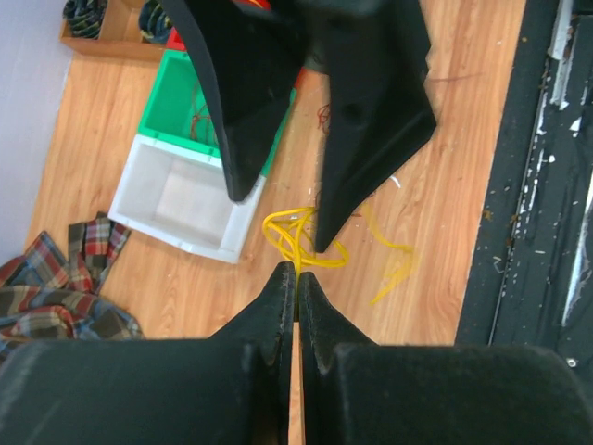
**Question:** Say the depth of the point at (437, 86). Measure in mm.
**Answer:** 494 mm

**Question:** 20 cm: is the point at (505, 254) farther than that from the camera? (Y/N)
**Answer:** Y

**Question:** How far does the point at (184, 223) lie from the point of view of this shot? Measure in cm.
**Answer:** 58.9 cm

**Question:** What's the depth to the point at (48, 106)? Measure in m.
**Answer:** 0.685 m

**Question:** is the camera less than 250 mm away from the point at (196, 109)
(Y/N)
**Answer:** N

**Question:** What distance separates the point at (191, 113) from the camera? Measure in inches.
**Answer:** 23.8 in

